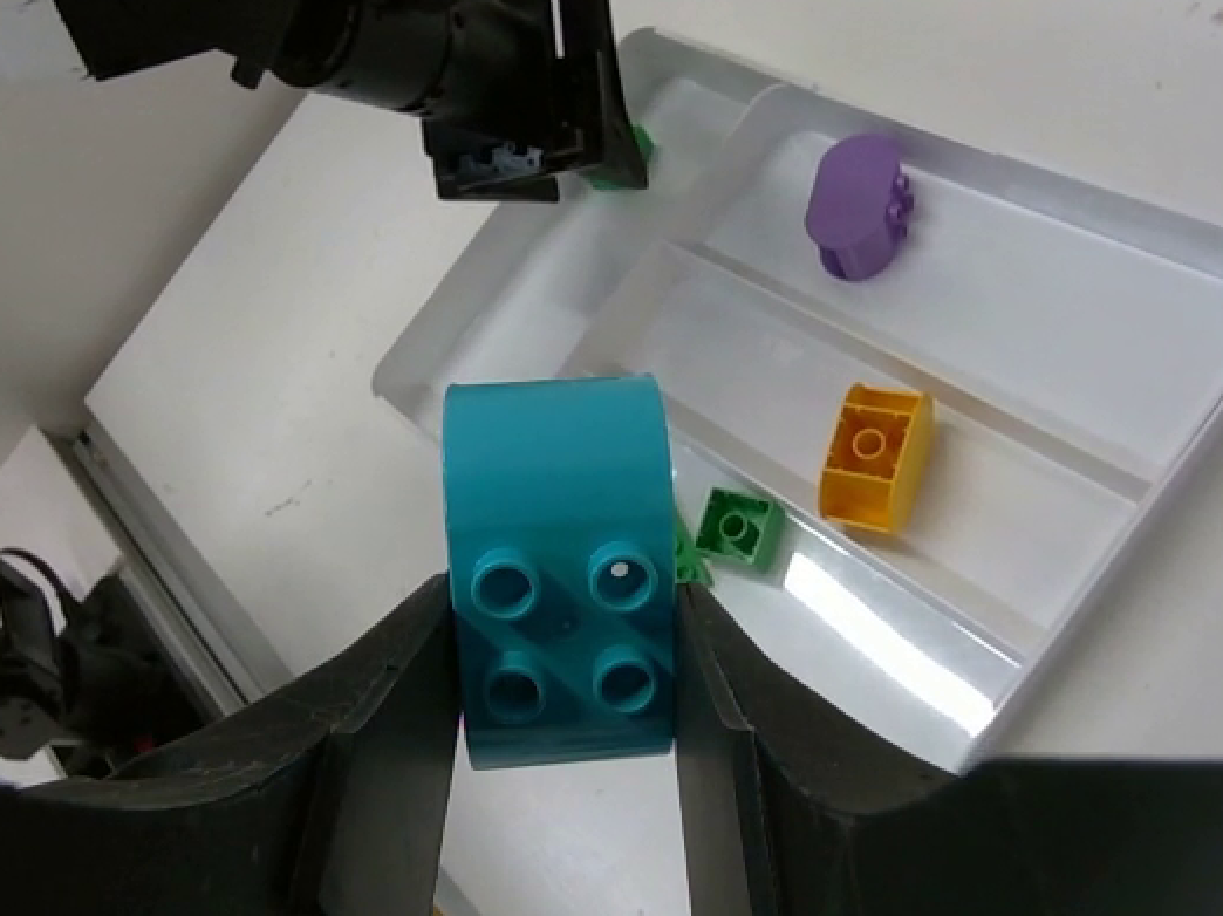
(1) Dragging the mouse pointer from the cyan lego at pixel column 556, row 542 to the orange lego at pixel column 875, row 458 in this image, which way would it move, left or right?
A) left
B) right
Solution: B)
(2) Moving the center of a region of interest from the orange lego at pixel column 875, row 458 over to the cyan lego at pixel column 556, row 542, is the horizontal move to the right or left?
A) left
B) right
Solution: A)
(3) A robot must accept the correct claim about distance to the camera. Which does it accept: the orange lego at pixel column 875, row 458 is nearer or the cyan lego at pixel column 556, row 542 is nearer?
A) the orange lego is nearer
B) the cyan lego is nearer
Solution: B)
